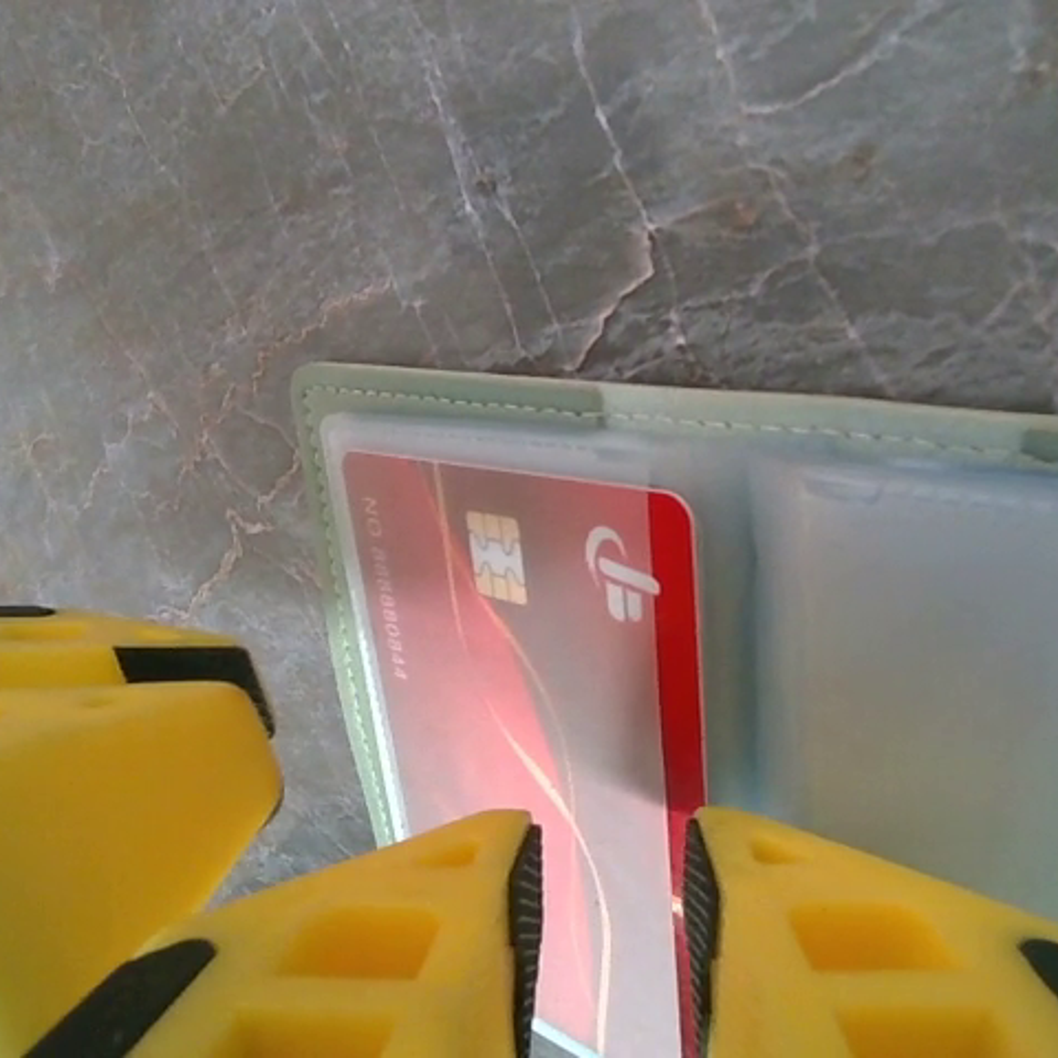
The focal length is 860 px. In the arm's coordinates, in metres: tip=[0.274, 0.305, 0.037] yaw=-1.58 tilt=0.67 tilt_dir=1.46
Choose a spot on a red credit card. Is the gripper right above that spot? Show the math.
Red credit card: at (530, 600)
Spot straight below the gripper: (653, 809)
Offset right in the image ≈ -0.018 m
Offset up in the image ≈ 0.022 m
Image right, in the arm's axes = (cos(yaw), sin(yaw)) = (cos(-1.58), sin(-1.58)) = (-0.009, -1.000)
Image up, in the arm's axes = (-sin(yaw), cos(yaw)) = (1.000, -0.009)
Move = offset right × image right + offset up × image up = -0.018 × (-0.009, -1.000) + 0.022 × (1.000, -0.009) = (0.022, 0.018) m
Goal = tip + move = (0.274, 0.305) + (0.022, 0.018) = (0.296, 0.323) m
Length of the move = √(0.022² + 0.018²) = 0.028 m
Lined up (within 0.02 m)? 0.028 ≥ 0.02, so no
